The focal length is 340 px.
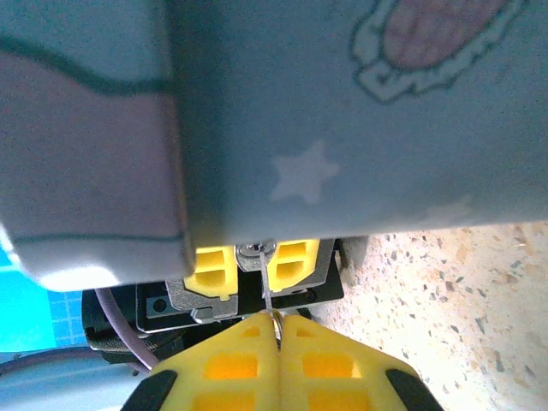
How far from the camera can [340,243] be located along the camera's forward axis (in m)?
0.171

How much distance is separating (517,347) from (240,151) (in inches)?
3.09

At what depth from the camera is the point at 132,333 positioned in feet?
0.630

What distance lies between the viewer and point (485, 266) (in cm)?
7.9

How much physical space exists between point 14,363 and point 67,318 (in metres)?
0.468

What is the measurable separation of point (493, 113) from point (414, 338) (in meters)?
0.099

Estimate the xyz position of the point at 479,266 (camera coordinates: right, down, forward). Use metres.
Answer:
(0.050, 0.014, 0.081)

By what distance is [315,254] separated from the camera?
12.4 centimetres

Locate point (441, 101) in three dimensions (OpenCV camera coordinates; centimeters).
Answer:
(1.5, -1.0, 3.1)

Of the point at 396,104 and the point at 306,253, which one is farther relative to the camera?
the point at 306,253

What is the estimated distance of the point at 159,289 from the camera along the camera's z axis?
0.528ft

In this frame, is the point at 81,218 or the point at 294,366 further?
the point at 294,366

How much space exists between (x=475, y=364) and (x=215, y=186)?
3.49 inches

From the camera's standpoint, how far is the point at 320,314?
0.221m

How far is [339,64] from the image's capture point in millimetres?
28

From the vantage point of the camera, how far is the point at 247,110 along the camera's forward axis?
0.029 meters

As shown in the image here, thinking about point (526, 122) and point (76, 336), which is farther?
point (76, 336)
